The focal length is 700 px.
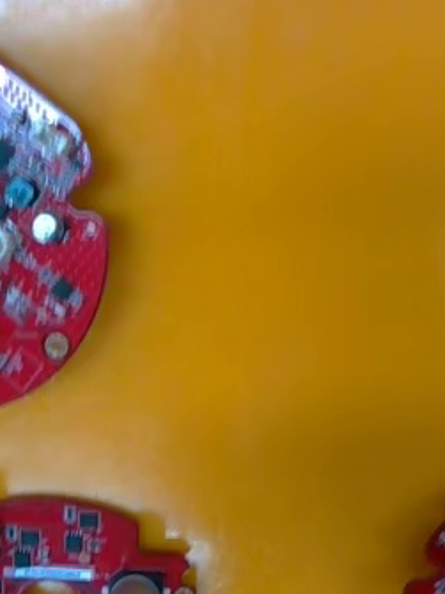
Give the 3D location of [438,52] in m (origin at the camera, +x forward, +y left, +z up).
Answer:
(0.170, -0.052, 0.058)

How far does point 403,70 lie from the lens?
0.17 meters

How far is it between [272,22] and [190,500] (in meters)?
0.13

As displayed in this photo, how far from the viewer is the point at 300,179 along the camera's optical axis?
179 mm

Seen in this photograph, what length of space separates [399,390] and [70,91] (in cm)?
11.9

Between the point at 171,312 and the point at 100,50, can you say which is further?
the point at 171,312

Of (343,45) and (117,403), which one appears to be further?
(117,403)

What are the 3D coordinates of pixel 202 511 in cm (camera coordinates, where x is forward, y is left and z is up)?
(21.0, 0.6, -6.6)

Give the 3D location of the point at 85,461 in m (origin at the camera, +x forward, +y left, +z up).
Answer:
(0.204, 0.040, -0.049)

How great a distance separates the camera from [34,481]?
206mm

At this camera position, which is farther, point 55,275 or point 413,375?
point 413,375

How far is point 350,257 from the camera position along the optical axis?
18.5 cm

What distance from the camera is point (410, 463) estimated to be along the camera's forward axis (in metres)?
0.21

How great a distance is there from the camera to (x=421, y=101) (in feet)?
0.57

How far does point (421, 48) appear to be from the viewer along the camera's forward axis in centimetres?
16.9

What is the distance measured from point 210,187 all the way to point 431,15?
66mm

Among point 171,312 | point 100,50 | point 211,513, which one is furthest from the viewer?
point 211,513

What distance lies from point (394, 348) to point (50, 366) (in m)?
0.09

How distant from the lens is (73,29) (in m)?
0.17

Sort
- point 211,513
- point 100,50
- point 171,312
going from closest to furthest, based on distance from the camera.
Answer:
point 100,50 → point 171,312 → point 211,513

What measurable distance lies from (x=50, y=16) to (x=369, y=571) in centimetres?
18.4

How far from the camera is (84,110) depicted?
0.17 meters
